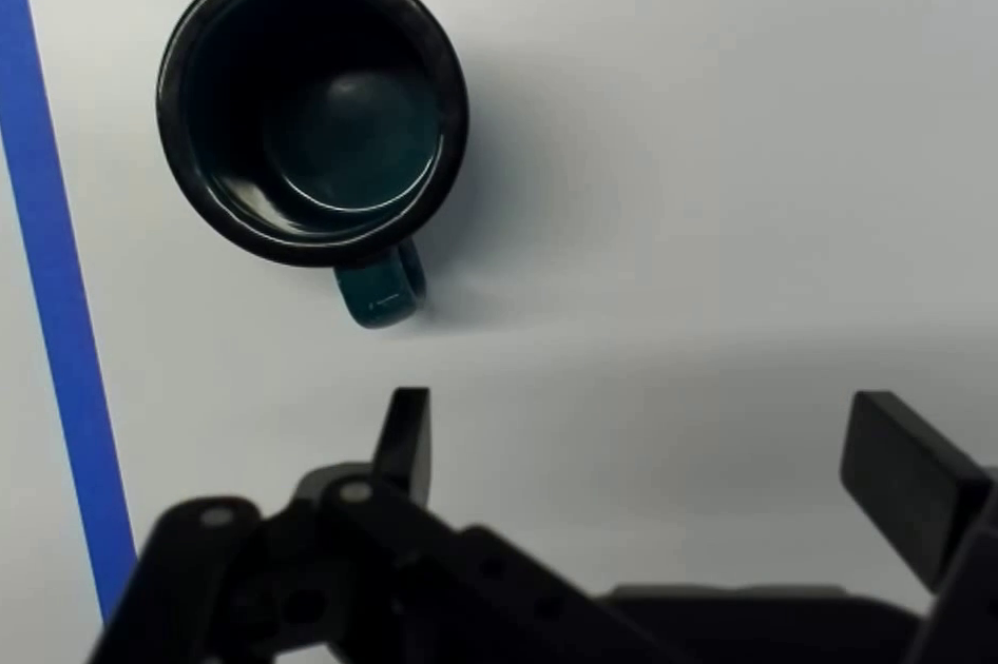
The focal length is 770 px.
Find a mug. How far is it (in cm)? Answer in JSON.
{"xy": [311, 102], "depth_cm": 33.1}
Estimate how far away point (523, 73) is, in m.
0.34
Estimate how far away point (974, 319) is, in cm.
36.6
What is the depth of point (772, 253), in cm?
35.8
